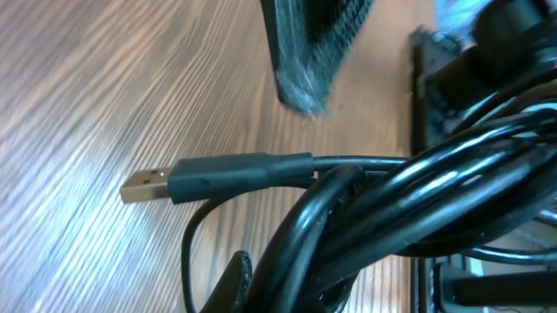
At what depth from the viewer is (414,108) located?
1.347 feet

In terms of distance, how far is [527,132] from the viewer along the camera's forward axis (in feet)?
0.28

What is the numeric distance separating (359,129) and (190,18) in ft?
0.74

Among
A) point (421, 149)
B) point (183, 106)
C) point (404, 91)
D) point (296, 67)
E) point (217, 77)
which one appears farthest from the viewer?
point (404, 91)

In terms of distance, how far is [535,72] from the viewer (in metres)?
0.29

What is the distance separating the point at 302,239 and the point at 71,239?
195mm

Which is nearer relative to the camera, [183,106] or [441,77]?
[183,106]

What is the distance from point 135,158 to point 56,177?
0.05 meters

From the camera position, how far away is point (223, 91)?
0.30 meters

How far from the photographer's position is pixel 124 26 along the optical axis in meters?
0.29

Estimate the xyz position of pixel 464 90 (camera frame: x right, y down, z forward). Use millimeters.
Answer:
(217, -78, 360)

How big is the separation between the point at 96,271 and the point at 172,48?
0.21 m

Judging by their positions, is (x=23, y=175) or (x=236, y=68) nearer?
(x=23, y=175)

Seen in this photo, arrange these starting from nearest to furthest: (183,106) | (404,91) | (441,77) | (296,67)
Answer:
(296,67) → (183,106) → (441,77) → (404,91)

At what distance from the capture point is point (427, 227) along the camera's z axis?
0.244ft

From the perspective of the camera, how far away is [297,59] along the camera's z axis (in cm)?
10.4

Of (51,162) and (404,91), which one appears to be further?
(404,91)

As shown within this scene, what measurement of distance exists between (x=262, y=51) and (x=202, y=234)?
21.7cm

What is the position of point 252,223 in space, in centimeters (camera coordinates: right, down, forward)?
(-2.2, 5.7, 25.7)

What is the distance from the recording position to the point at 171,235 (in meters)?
0.23

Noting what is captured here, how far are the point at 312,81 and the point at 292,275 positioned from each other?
0.07m

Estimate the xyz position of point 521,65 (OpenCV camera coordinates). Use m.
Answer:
(0.234, -0.087, 0.297)

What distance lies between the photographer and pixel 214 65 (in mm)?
311
